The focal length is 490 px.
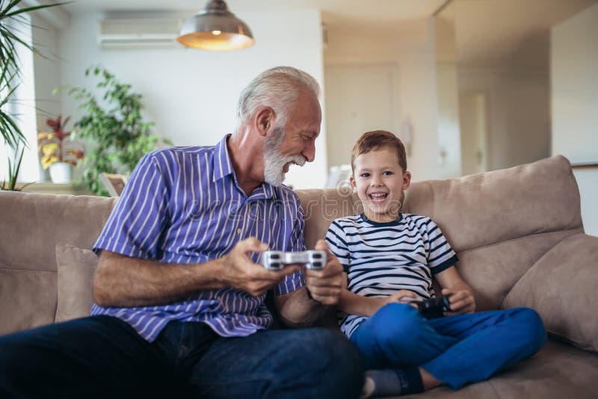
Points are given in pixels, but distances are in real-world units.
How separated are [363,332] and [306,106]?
0.66 m

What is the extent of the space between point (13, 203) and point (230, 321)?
2.80 ft

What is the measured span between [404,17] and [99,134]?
370 centimetres

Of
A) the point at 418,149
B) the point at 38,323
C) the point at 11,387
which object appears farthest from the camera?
the point at 418,149

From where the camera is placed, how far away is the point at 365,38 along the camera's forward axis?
656 centimetres

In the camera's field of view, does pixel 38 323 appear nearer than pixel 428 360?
No

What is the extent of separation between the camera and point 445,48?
5.73 metres

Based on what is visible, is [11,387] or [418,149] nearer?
[11,387]

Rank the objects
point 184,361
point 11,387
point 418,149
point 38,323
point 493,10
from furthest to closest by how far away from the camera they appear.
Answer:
point 418,149, point 493,10, point 38,323, point 184,361, point 11,387

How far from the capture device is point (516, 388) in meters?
1.12

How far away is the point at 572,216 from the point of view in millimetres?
1627

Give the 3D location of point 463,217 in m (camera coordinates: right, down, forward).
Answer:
(0.56, 0.06, 1.67)

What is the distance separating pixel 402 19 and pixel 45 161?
168 inches

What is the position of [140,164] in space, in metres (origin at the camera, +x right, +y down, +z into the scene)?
(-0.42, -0.09, 1.31)

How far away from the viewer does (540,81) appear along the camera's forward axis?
4.51 meters

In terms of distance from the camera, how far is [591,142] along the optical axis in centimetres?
397

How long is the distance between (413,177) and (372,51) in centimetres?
177

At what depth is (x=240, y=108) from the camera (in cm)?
151

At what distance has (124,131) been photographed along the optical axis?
4.94 m

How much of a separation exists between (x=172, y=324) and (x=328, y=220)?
2.25ft

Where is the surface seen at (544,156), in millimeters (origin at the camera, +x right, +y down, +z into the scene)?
(2303, -403, 4617)

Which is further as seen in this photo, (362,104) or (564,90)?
(362,104)

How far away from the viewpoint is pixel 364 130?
6629mm
